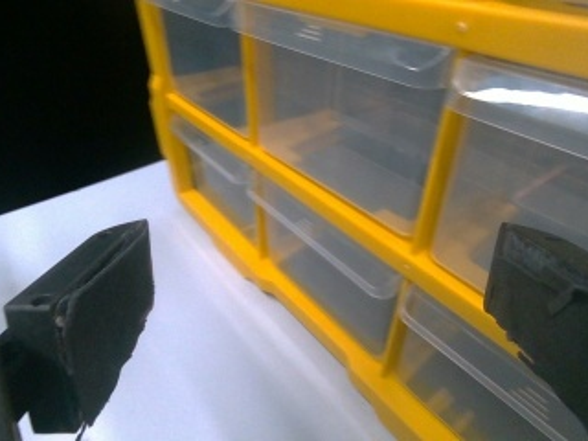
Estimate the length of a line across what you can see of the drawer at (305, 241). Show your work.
Physical size ≈ 10.9 cm
Endpoints: (252, 194), (391, 319)
Size in the image = √((391 - 252)² + (319 - 194)²) = 187 px
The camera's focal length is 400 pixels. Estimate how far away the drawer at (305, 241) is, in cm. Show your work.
Distance from the camera = focal length · physical size / size in the image = 400 · 10.9 / 187 = 23.3 cm
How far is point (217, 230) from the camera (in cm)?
33.5
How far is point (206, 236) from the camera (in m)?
0.366
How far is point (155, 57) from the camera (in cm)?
30.9
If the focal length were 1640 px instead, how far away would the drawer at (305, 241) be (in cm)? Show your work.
Distance from the camera = focal length · physical size / size in the image = 1640 · 10.9 / 187 = 95.6 cm
